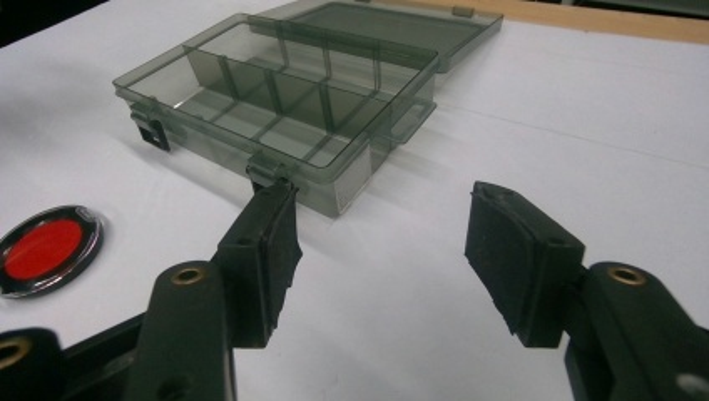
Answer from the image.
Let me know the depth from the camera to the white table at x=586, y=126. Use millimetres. 236 millimeters
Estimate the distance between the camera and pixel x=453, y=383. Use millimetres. 145 millimeters
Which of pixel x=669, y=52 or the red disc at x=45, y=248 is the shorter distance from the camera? the red disc at x=45, y=248
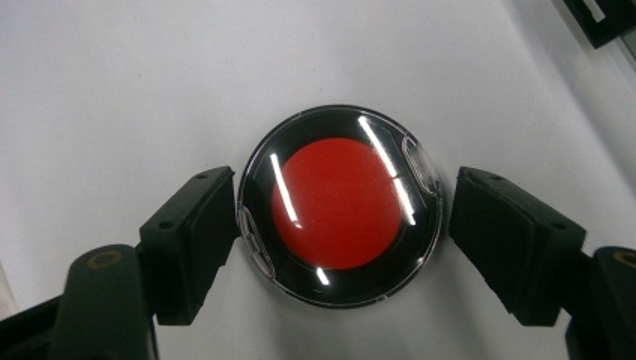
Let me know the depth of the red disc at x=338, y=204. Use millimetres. 99 millimeters
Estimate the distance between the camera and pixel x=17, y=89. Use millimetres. 119 millimeters
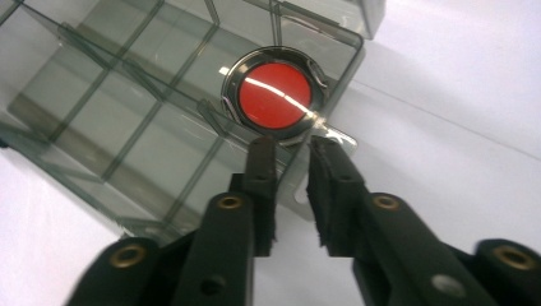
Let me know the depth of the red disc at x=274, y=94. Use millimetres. 155 millimeters
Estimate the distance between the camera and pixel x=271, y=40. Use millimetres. 174 millimeters
